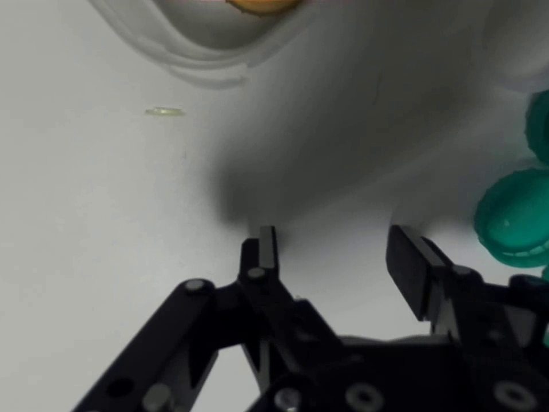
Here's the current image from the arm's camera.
1. Find the depth of pixel (x=227, y=60). Report lengths in m. Reply in plain English.
Its depth is about 0.142 m.
2. The green cap at (x=532, y=218) is less than 0.3 m from camera, true? True or false?
True
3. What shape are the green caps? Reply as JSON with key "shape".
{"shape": "round"}
4. whats closer to the camera pixel (x=124, y=224) or pixel (x=321, y=35)
Reply in plain English.
Pixel (x=321, y=35) is nearer the lens.
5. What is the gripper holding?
Nothing; its jaws are open and empty.
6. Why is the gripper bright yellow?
It isn't; the gripper is black.
